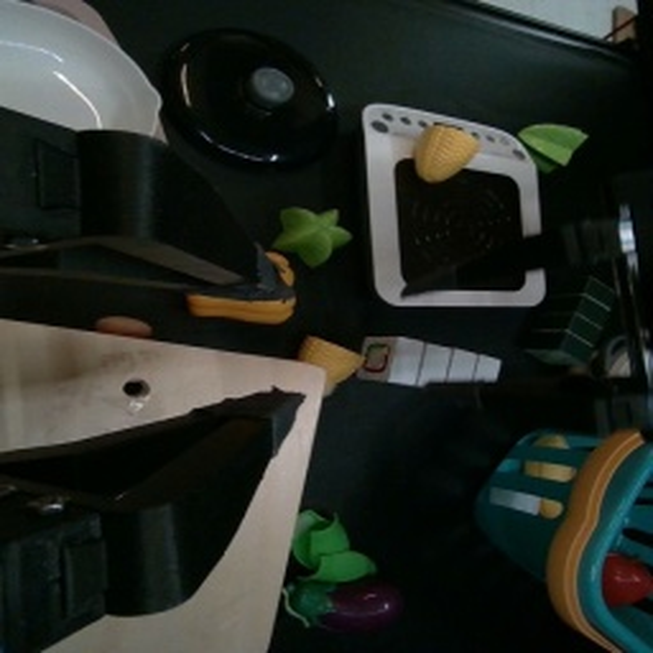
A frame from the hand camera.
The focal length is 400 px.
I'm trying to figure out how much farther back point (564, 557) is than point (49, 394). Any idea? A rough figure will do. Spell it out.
Four inches
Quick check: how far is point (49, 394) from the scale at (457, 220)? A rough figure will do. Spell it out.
Twelve inches
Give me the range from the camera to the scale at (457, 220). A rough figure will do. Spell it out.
Fifteen inches
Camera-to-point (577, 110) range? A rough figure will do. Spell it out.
Nineteen inches
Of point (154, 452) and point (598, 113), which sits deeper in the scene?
Point (598, 113)
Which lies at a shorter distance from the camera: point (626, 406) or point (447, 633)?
Point (626, 406)
